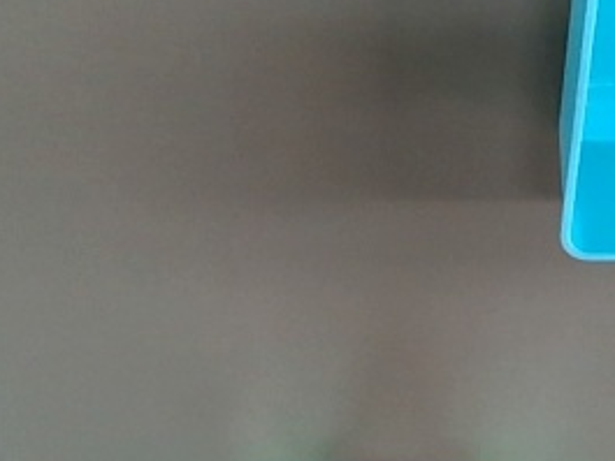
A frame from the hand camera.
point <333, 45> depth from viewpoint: 480 mm
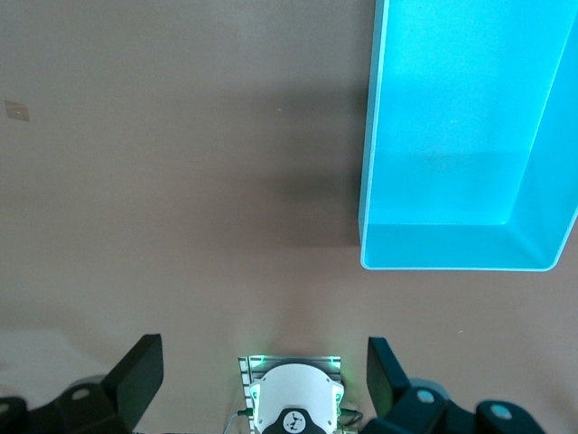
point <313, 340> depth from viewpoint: 643 mm
